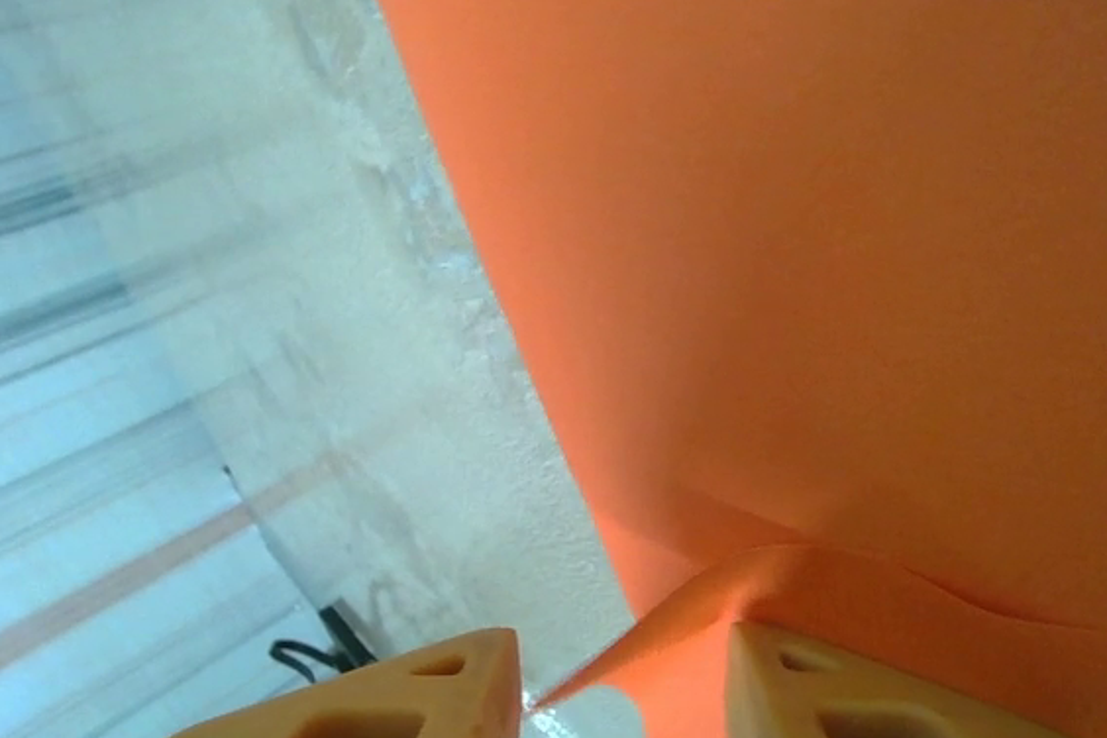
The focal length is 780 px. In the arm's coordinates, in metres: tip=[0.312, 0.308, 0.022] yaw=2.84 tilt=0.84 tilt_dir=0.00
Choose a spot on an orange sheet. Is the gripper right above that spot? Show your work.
Orange sheet: pixel (858, 214)
Spot straight below the gripper: (661, 631)
Gap right in the image ~ 0.012 m
Gap up in the image ~ 0.060 m
Image right, in the arm's axes = (cos(yaw), sin(yaw)) = (cos(2.84), sin(2.84)) = (-0.955, 0.297)
Image up, in the arm's axes = (-sin(yaw), cos(yaw)) = (-0.297, -0.955)
Move = gap right * image right + gap up * image up = 0.012 * (-0.955, 0.297) + 0.060 * (-0.297, -0.955) = (-0.029, -0.054) m
Goal = tip + move = (0.312, 0.308) + (-0.029, -0.054) = (0.283, 0.254) m
Distance to move = sqrt((-0.029)**2 + (-0.054)**2) = 0.061 m
Lined up (within 0.02 m)? 0.061 >= 0.02, so no
